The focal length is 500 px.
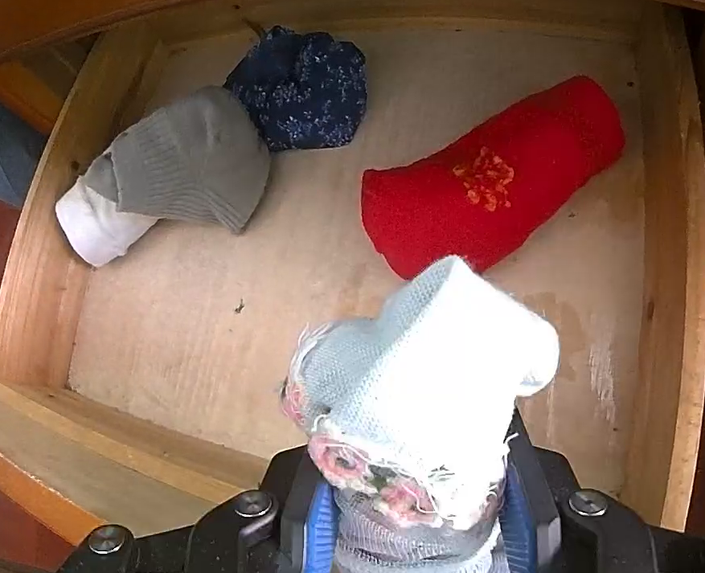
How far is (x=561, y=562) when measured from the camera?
0.214ft

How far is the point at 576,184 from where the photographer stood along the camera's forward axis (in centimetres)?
20.4

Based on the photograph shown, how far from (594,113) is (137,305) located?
280 millimetres

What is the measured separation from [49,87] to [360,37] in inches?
8.46

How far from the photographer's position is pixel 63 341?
0.971 ft

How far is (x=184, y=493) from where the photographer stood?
177mm

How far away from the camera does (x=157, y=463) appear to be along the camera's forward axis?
0.191 m

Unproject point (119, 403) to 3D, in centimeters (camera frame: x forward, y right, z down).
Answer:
(28.1, -14.8, 7.3)

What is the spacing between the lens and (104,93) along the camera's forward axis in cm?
30.0

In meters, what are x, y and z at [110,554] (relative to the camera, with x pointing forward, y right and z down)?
(0.066, -0.042, 0.044)

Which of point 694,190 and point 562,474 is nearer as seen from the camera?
point 562,474

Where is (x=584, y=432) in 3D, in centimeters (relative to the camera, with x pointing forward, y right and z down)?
(20.3, 10.5, 6.8)

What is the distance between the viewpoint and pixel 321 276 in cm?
26.2

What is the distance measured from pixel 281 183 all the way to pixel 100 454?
0.178m

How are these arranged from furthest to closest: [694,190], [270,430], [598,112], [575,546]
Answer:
[270,430], [598,112], [694,190], [575,546]

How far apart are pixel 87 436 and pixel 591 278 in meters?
0.255

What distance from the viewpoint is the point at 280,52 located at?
27.2 centimetres

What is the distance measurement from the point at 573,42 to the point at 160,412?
331 mm

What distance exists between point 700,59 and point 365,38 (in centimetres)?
20.6

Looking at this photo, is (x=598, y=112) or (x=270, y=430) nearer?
(x=598, y=112)

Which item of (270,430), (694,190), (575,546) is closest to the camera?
(575,546)

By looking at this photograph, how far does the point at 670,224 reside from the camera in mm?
172

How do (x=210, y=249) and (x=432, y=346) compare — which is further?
(x=210, y=249)
